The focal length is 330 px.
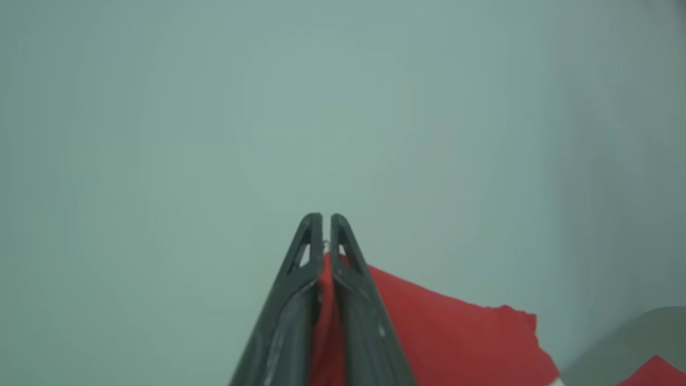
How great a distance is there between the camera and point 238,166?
465 mm

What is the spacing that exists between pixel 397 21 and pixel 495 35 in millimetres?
305

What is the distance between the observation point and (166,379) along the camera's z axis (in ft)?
1.241

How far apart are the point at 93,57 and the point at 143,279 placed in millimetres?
283

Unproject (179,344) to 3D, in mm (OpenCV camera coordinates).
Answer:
(-207, 193, 393)

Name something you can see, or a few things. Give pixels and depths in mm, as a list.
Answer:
- grey seat (654, 326): 912 mm

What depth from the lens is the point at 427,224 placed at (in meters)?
0.644

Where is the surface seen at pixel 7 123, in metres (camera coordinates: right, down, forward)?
(-0.373, -0.079, 0.334)

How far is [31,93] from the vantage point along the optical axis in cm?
34.9

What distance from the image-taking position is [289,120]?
51.9cm

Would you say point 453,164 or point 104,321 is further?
point 453,164

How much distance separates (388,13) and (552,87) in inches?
21.04

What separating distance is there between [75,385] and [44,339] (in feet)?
0.205

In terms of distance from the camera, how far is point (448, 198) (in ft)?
2.226

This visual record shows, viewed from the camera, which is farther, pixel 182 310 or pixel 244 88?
pixel 244 88

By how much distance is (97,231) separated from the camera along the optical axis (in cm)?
36.4

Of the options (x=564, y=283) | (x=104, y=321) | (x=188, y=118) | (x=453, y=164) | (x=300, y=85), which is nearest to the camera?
(x=104, y=321)

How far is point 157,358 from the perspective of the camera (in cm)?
37.7
